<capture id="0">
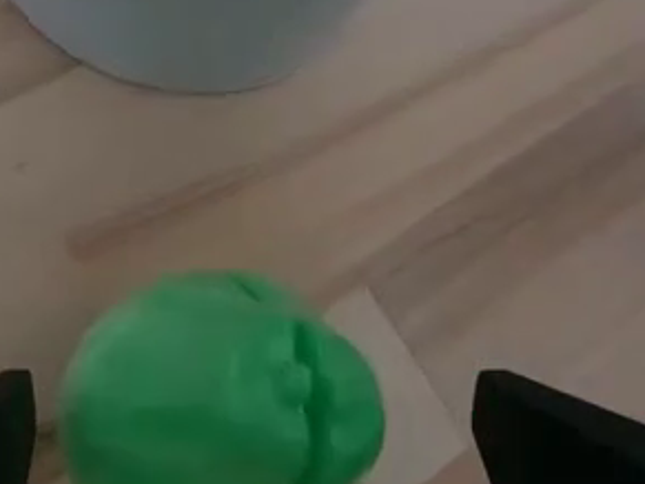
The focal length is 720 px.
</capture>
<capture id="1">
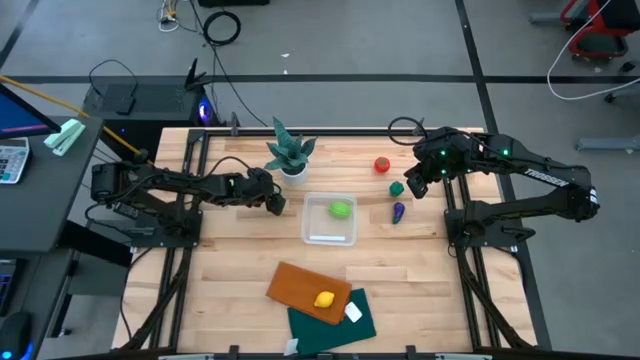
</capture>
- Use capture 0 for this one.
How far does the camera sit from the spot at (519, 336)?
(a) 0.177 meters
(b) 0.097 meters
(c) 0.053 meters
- a
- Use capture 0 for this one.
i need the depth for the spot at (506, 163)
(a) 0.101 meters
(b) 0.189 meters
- b
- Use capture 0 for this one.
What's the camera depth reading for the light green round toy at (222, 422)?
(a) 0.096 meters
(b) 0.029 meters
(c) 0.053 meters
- a
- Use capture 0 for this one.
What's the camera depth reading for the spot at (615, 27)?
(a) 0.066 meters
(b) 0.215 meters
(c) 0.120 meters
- b
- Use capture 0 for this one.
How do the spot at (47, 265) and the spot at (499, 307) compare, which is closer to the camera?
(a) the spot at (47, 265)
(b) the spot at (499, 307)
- a
